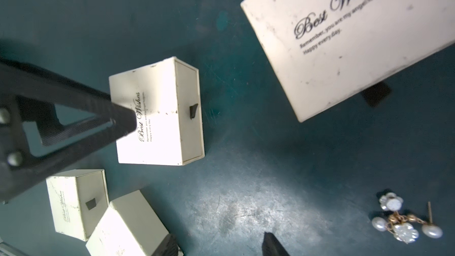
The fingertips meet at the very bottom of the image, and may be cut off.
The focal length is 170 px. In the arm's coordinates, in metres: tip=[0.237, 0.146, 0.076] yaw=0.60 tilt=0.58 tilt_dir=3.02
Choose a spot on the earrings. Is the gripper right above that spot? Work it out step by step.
Earrings: at (405, 225)
Where the gripper would land: (246, 201)
Error right in the image ≈ 0.104 m
Error up in the image ≈ 0.004 m
Image right, in the arm's axes = (cos(yaw), sin(yaw)) = (cos(0.60), sin(0.60)) = (0.825, 0.565)
Image up, in the arm's axes = (-sin(yaw), cos(yaw)) = (-0.565, 0.825)
Move = error right × image right + error up × image up = 0.104 × (0.825, 0.565) + 0.004 × (-0.565, 0.825) = (0.084, 0.062) m
New position = tip + move = (0.237, 0.146) + (0.084, 0.062) = (0.321, 0.208) m
Distance to move = √(0.084² + 0.062²) = 0.104 m
Lined up (within 0.02 m)? 0.104 ≥ 0.02, so no
